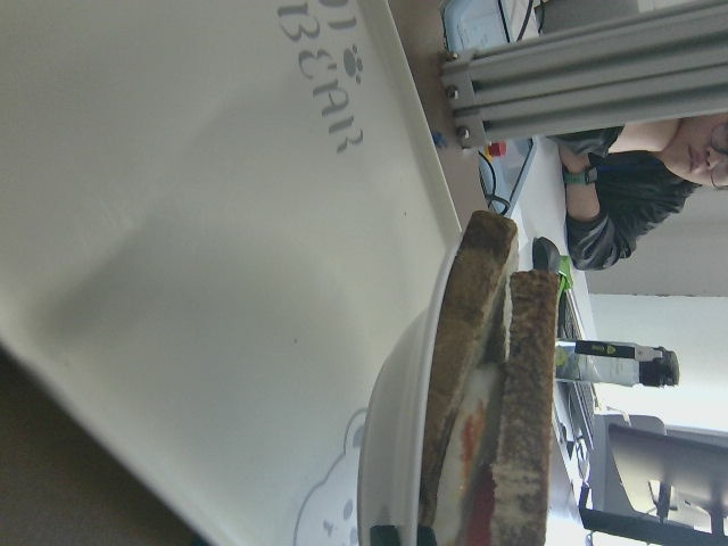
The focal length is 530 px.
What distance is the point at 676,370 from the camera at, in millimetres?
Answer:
800 millimetres
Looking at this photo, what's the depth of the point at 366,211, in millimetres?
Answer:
311 millimetres
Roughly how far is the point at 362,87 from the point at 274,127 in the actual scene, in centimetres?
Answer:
8.4 centimetres
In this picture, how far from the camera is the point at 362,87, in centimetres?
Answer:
30.7 centimetres
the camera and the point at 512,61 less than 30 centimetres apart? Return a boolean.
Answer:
false
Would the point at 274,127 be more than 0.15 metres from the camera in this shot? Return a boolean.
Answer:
true
